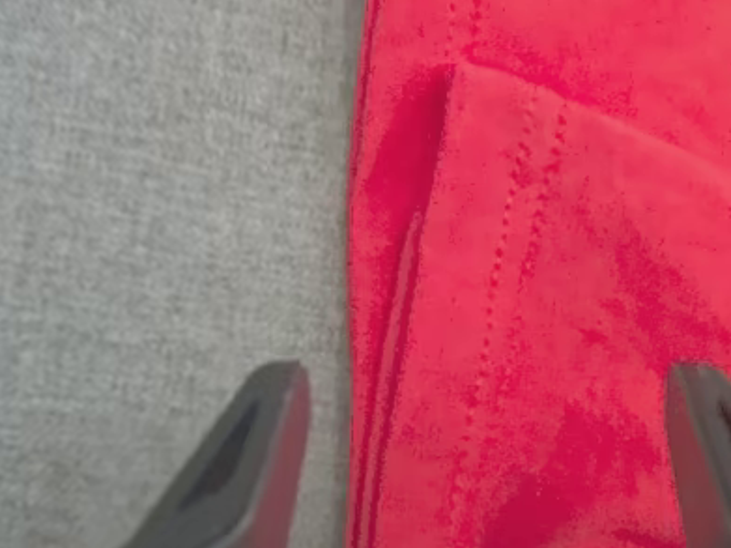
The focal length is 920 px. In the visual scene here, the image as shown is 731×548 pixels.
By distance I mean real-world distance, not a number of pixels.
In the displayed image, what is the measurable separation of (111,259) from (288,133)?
33mm

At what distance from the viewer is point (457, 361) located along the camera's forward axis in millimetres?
137

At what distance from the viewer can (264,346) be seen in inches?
5.25

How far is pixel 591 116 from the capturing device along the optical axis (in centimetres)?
14.6

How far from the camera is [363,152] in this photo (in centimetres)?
14.2

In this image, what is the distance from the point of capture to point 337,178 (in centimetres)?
14.3

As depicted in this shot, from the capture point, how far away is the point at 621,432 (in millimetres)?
140

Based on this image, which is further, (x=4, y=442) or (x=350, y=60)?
(x=350, y=60)

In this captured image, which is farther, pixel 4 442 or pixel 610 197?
pixel 610 197

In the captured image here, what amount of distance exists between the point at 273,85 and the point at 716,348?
3.26 inches

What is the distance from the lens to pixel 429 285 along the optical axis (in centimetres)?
13.8

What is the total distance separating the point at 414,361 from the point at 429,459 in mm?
15

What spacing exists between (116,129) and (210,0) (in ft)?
0.087

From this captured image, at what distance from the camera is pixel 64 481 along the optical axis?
123 mm

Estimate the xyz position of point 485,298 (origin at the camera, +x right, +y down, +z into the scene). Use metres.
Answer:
(0.018, 0.004, 0.139)

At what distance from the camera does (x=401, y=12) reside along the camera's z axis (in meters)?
0.148

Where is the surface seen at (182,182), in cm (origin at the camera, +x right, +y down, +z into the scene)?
(-2.6, -1.3, 13.7)

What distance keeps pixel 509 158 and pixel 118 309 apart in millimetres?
63

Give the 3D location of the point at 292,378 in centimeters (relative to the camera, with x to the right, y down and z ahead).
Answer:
(-0.8, 1.1, 10.0)
